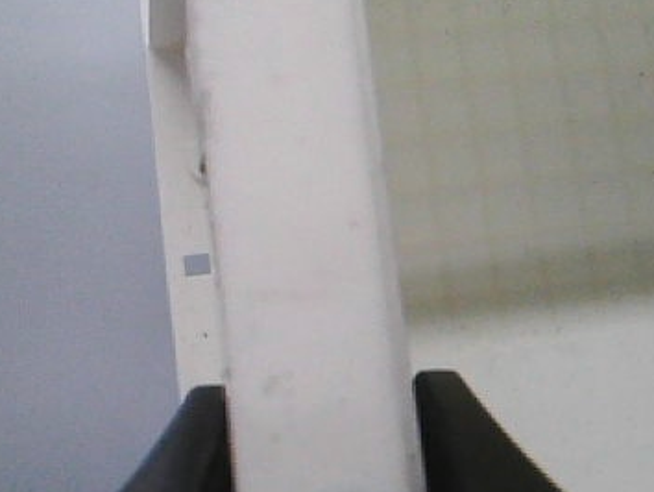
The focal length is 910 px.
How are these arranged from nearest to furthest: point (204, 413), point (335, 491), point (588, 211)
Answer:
point (335, 491), point (204, 413), point (588, 211)

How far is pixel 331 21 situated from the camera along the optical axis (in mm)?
92

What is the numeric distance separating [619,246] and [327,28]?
0.251 m

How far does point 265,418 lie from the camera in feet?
0.274

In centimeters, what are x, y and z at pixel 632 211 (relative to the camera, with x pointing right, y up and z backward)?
(10.8, 1.2, -32.4)

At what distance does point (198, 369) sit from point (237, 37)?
293mm

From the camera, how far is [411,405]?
85mm

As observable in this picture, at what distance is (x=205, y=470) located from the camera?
97 millimetres

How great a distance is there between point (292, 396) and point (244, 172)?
2.2 centimetres

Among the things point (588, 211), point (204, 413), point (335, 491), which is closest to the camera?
point (335, 491)

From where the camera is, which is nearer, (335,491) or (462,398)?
(335,491)

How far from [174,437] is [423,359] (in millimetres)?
259

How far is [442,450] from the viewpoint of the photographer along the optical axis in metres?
0.103

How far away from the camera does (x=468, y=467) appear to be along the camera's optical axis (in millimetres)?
97

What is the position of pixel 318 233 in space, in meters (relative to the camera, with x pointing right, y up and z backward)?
(-0.001, 0.001, -0.089)

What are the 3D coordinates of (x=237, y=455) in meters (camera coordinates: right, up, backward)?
(-0.008, -0.019, -0.083)

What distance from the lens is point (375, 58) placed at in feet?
0.994

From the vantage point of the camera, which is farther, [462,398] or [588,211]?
[588,211]

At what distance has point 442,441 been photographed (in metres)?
0.104

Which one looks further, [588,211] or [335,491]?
[588,211]

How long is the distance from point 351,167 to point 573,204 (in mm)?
246

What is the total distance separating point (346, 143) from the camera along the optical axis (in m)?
0.089
